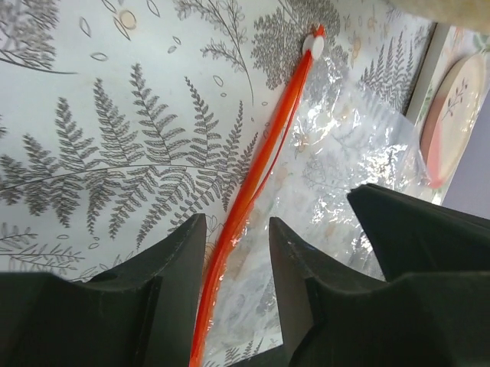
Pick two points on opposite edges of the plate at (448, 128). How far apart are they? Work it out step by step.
Real span ≈ 18.9 cm
Edge pixels: (430, 181), (472, 56)
Span in the image = √((472 - 430)² + (181 - 56)²) = 132 px
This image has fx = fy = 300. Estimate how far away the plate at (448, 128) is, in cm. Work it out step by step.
Depth = focal length · real span / span in the image = 300 · 18.9 / 132 = 43.0 cm
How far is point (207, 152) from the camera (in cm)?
19.1
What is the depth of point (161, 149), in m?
0.169
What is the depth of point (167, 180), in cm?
17.8
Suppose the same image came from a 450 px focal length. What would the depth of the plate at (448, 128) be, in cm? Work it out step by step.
Depth = focal length · real span / span in the image = 450 · 18.9 / 132 = 64.4 cm
